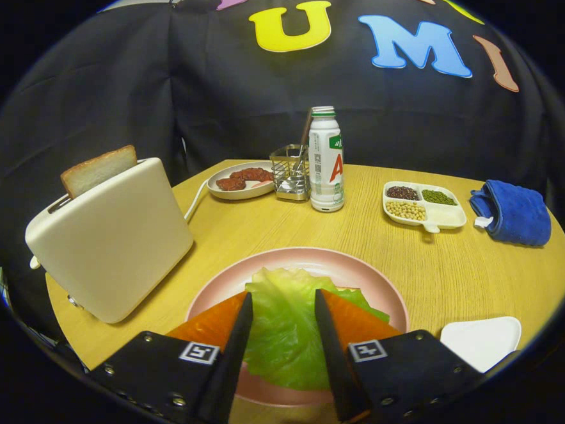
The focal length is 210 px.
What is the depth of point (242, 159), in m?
0.78
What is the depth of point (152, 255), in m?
0.22
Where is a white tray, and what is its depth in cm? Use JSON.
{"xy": [446, 216], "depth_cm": 28.3}
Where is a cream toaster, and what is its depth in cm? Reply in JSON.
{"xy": [108, 239], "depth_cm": 16.1}
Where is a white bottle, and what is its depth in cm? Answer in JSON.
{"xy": [327, 198], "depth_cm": 35.1}
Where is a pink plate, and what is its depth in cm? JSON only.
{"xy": [352, 274], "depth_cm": 21.0}
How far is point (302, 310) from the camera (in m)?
0.13
